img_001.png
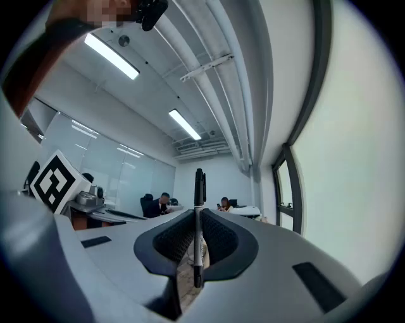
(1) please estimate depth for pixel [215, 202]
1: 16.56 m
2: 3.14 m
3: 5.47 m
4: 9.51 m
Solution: 2
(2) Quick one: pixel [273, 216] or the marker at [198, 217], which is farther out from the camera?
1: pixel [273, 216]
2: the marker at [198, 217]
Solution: 1
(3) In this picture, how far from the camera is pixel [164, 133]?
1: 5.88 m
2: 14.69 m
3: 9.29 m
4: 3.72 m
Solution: 4
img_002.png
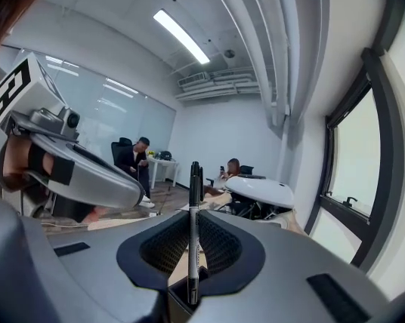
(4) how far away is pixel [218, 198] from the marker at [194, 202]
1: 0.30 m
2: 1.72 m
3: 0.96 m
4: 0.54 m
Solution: 3
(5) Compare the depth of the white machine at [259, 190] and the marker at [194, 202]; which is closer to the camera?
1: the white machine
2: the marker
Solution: 2
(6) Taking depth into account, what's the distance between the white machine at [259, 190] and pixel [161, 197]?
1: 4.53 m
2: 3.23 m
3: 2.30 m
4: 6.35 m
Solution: 3
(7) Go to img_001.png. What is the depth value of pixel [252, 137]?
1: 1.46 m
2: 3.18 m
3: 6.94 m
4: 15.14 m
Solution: 1
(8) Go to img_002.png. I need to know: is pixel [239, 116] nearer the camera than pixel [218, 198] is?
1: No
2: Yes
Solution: 1
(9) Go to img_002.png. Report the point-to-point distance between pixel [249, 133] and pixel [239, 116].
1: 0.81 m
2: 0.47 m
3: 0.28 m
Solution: 2
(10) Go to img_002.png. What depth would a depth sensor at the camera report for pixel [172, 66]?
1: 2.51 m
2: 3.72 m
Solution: 1
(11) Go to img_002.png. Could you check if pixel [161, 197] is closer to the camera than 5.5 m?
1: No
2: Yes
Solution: 2
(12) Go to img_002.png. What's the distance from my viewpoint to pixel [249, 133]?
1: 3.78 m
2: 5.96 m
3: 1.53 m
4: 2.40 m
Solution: 4
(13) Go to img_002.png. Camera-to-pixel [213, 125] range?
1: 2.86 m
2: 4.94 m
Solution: 1
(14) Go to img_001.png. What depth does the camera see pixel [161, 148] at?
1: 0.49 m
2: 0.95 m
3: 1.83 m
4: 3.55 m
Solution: 4
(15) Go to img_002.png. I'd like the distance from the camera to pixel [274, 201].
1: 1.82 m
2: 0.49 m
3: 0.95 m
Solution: 2
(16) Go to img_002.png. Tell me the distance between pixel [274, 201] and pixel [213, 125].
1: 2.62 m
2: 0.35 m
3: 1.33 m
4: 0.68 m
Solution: 1
